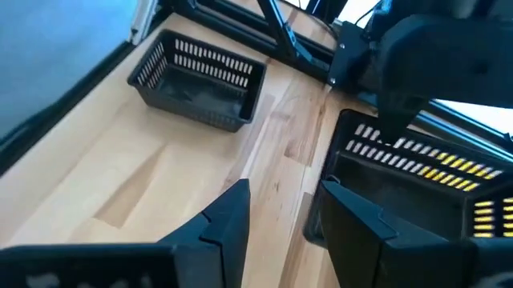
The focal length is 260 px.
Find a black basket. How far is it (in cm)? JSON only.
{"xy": [195, 80], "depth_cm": 39.4}
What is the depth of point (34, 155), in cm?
28.6
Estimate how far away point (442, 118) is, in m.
0.511
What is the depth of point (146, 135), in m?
0.334
